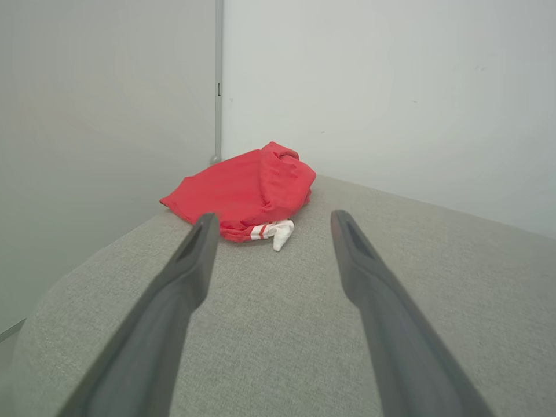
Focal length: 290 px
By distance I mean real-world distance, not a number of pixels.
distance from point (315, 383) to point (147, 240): 262 mm.
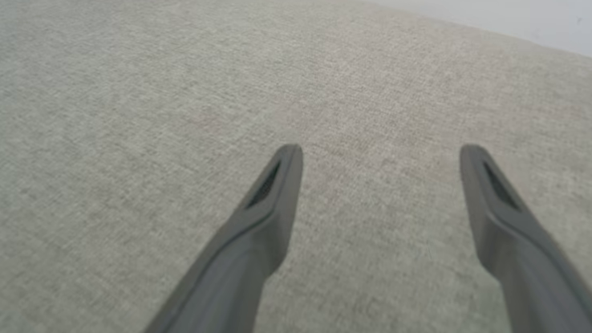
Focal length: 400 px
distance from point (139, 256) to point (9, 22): 213 mm.
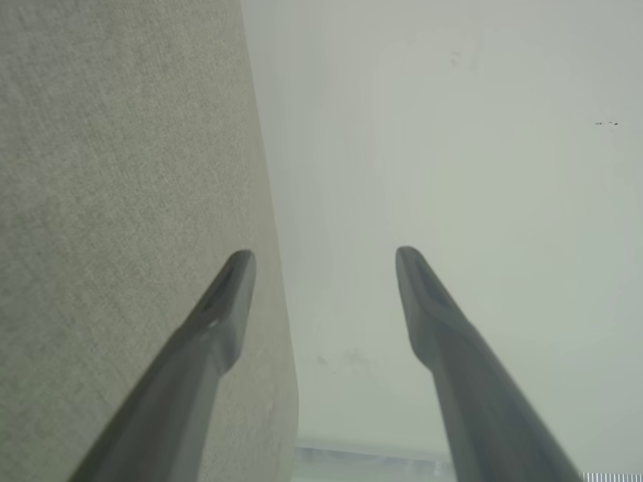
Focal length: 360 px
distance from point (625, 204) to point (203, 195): 725 mm.
